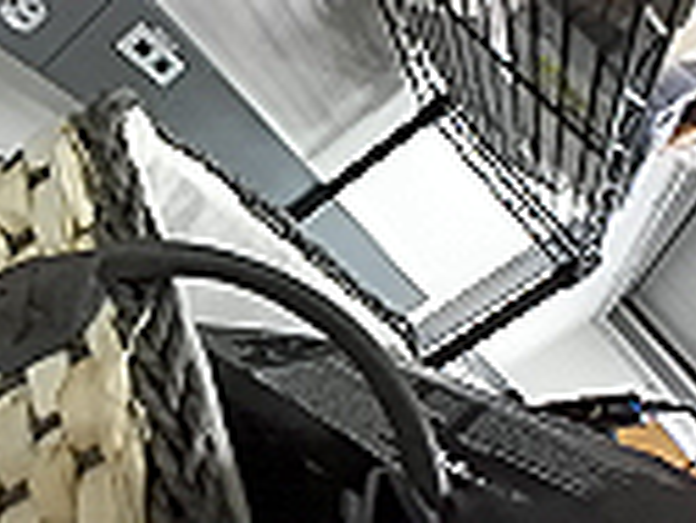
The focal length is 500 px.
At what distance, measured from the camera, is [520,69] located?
422 mm

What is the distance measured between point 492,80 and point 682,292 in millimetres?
3744

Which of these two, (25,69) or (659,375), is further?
(659,375)

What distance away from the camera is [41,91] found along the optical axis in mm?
515

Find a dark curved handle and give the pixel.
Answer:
[275, 297]

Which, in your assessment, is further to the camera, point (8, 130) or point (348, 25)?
point (348, 25)

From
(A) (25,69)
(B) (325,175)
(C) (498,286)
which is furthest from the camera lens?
(C) (498,286)

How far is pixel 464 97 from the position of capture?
63.0 cm

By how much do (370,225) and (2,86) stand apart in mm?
722

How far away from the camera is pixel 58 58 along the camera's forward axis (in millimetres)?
456

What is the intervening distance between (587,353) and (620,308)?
476 millimetres

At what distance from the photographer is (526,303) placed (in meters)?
0.64

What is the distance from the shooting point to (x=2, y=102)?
1.642ft

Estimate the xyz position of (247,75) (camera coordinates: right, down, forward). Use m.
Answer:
(-0.129, -0.239, 0.637)

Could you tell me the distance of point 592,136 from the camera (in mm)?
393

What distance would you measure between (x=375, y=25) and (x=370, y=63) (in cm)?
6.0

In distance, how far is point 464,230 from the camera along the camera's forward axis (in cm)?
136.5

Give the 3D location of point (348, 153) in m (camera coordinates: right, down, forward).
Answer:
(-0.001, -0.186, 0.863)
